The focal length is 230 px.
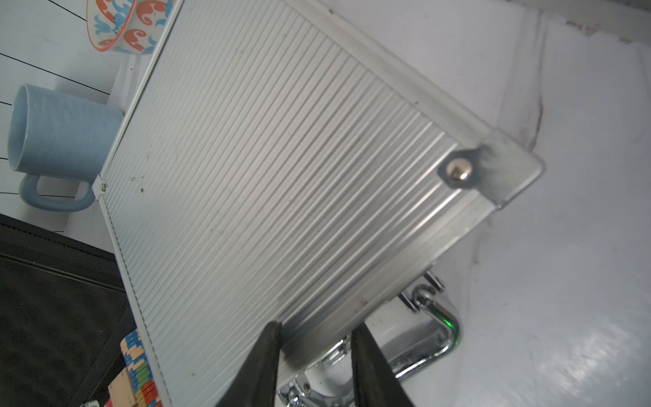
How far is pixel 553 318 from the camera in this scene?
101 mm

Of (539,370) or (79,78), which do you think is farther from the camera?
(79,78)

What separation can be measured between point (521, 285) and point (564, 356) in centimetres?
3.0

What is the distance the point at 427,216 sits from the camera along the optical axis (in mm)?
74

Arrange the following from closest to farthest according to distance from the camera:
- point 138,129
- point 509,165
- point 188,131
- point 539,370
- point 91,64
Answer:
1. point 509,165
2. point 539,370
3. point 188,131
4. point 138,129
5. point 91,64

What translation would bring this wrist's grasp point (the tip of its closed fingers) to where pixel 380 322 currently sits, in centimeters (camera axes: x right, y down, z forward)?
(3.7, 1.6, 4.1)

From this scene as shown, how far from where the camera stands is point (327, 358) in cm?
15.2

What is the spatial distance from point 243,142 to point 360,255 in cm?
7.7

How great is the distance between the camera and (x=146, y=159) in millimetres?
160

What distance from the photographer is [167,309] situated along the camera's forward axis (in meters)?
0.14

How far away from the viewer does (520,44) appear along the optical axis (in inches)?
4.44

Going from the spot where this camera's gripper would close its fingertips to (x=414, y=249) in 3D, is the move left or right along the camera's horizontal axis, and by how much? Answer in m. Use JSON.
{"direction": "right", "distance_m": 0.032}

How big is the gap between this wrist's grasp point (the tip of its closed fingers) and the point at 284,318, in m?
0.02

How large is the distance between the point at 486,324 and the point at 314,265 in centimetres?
9.4

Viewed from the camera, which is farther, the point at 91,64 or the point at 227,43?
the point at 91,64

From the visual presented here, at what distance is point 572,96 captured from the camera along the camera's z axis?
103 millimetres

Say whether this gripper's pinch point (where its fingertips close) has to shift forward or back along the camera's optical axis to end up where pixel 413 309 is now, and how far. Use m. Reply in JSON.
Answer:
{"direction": "forward", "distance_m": 0.031}

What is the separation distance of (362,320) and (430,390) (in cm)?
8.1

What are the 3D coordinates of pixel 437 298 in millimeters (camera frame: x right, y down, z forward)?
(65, 48, 122)

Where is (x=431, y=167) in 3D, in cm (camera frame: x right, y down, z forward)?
(3.7, -1.1, 7.5)

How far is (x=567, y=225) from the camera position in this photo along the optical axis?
10.1 cm

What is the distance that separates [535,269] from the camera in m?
0.10

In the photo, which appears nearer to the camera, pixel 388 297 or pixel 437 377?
pixel 388 297

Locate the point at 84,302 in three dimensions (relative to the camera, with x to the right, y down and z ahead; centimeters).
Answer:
(-20.9, 8.4, 20.4)

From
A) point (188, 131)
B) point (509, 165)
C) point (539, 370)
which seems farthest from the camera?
point (188, 131)

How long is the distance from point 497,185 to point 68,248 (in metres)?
0.29
